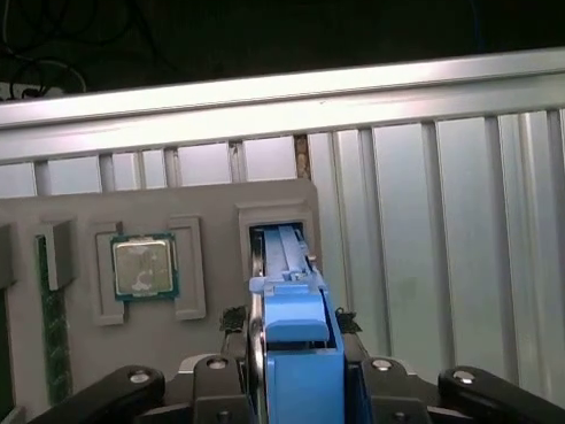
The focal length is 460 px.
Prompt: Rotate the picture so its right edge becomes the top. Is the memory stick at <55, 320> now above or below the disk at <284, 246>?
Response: below

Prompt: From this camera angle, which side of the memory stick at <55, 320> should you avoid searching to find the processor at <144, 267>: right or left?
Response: left

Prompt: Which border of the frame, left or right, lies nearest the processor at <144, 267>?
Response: left

